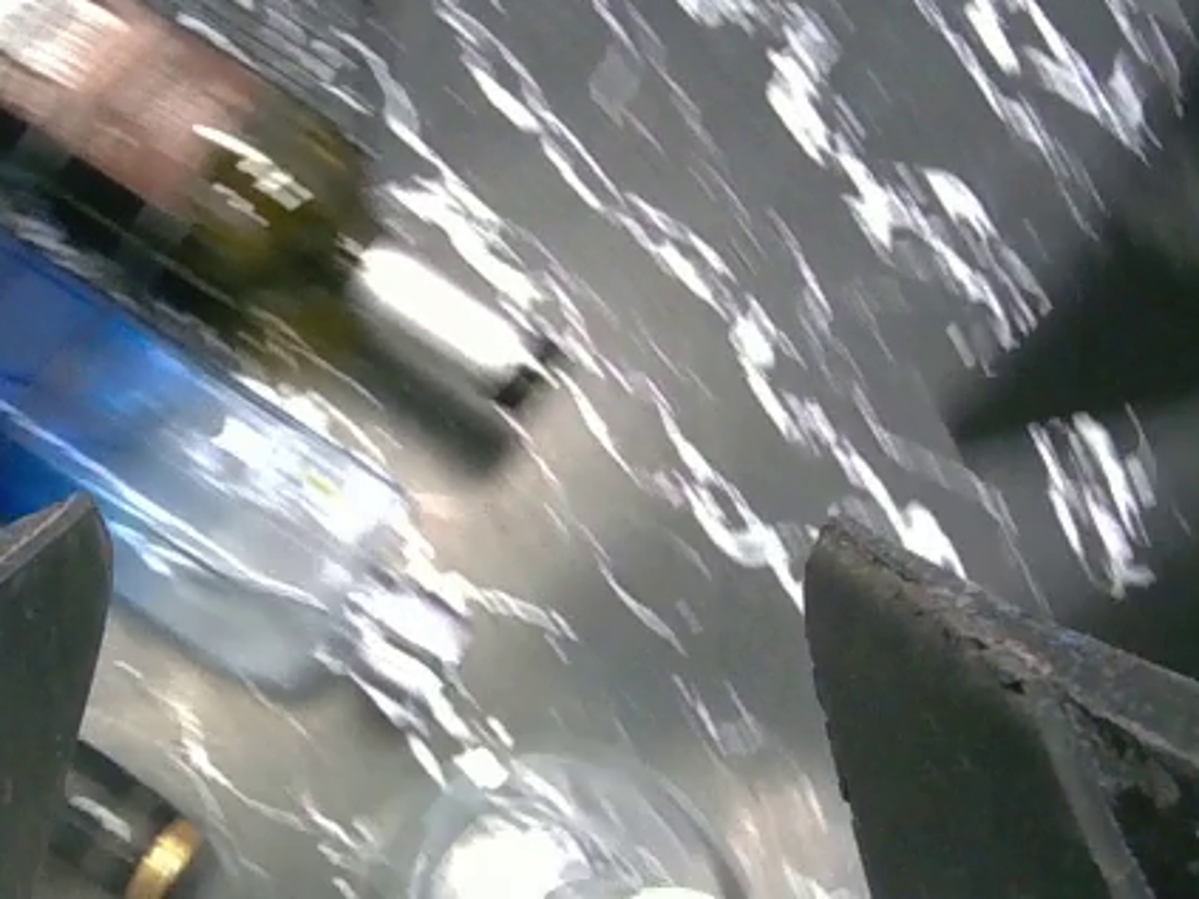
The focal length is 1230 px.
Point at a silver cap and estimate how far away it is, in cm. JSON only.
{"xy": [440, 333], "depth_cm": 40.4}
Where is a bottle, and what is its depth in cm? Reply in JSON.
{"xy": [199, 171], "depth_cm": 39.3}
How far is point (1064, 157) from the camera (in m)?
0.52
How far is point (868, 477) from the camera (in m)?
0.47
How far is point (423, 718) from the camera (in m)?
0.42
